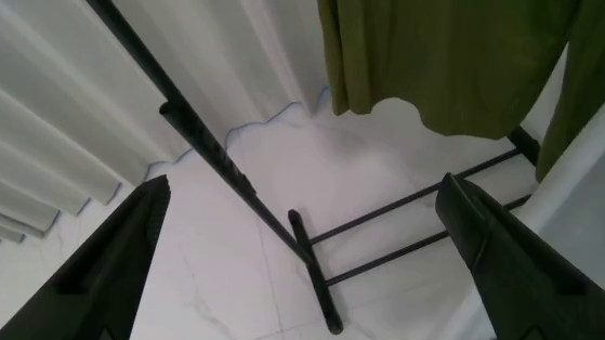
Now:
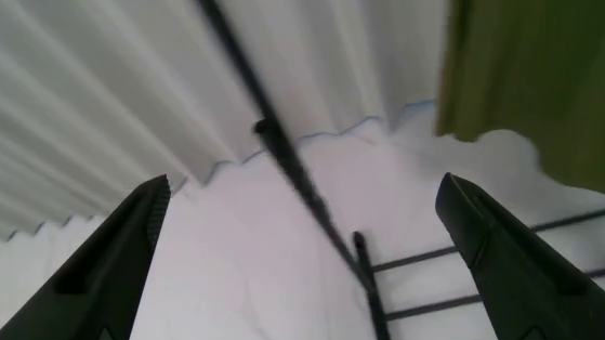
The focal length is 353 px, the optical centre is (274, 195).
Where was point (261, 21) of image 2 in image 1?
[172, 17]
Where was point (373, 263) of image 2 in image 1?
[310, 237]
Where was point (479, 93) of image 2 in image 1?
[366, 62]
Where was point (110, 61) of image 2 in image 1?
[18, 68]
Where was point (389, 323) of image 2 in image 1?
[329, 288]
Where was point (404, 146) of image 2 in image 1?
[326, 126]
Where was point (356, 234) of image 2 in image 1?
[291, 212]
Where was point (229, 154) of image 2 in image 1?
[162, 154]
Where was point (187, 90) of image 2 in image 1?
[107, 92]
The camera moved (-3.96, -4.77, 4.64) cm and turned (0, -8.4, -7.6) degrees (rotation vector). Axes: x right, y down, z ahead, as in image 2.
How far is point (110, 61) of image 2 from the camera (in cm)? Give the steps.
Match in image 1: (18, 68)
Lens distortion: small
With the camera's turn undone = (18, 68) rotated by (0, 8.4, 7.6) degrees = (106, 52)
Disparity in y = 52 − 61 = -9 px, too small to triangulate
Estimated depth ≈ 108.6 cm
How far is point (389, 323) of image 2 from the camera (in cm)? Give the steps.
Match in image 1: (329, 288)
Lens distortion: small
With the camera's turn undone = (329, 288) rotated by (0, 8.4, 7.6) degrees = (370, 301)
Disparity in y = 301 − 323 = -22 px
Pixels from centre = 301 − 195 = 106 px
Depth = (focal length × move down − pixels from centre × move ahead) ÷ disparity = (353 × (-4.77) − 106 × 4.64) ÷ (-22) = (-1683.81 − 491.84) ÷ (-22) = -2175.65 ÷ (-22) = 98.9 cm
